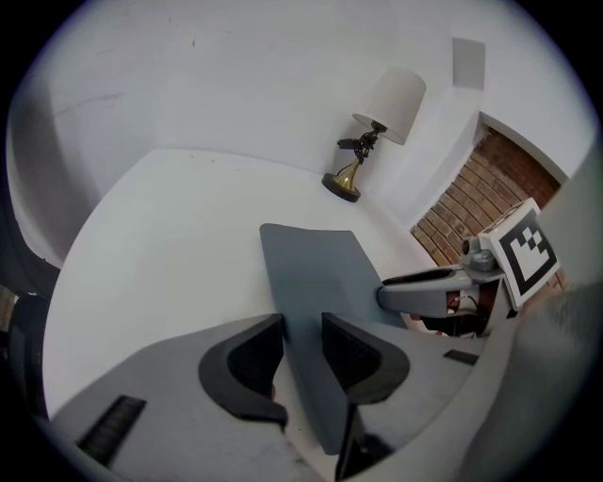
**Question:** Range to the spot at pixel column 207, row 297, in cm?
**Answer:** Approx. 10.1cm.

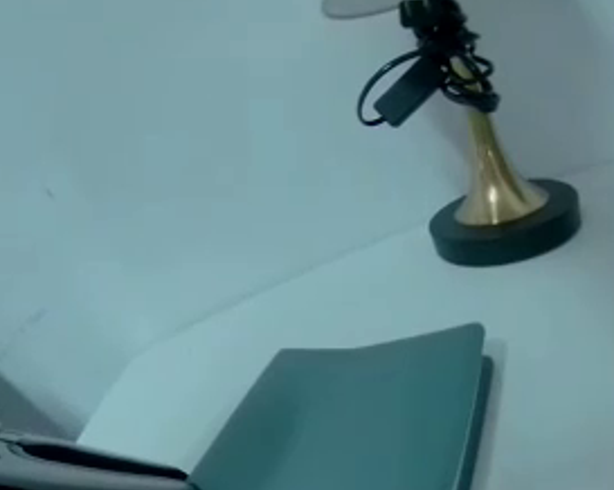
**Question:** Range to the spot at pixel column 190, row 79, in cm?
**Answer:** Approx. 37.2cm.

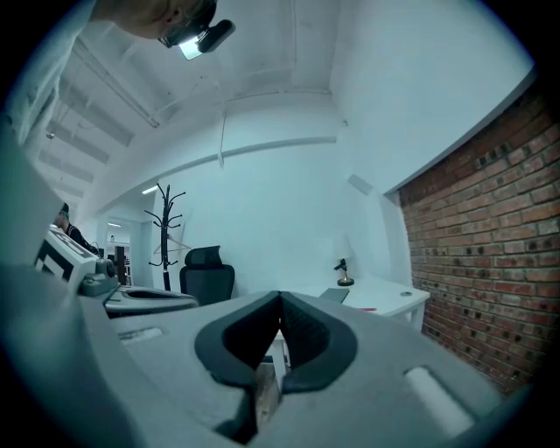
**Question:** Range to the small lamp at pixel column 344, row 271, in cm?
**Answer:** Approx. 104.0cm.

